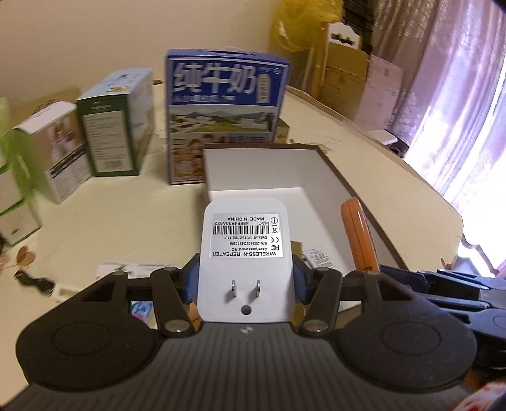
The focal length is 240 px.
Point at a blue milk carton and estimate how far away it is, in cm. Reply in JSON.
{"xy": [222, 96], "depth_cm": 39.9}
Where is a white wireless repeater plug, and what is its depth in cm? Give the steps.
Location: (245, 271)
Edges: (200, 260), (292, 260)
Size in the image = 292 - 200 = 92 px
True size ≈ 5.4 cm
Depth = focal length * true size / size in the image = 240 * 5.4 / 92 = 14.1 cm
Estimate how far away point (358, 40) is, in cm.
105.1
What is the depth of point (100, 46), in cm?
73.6
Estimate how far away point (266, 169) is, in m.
0.50
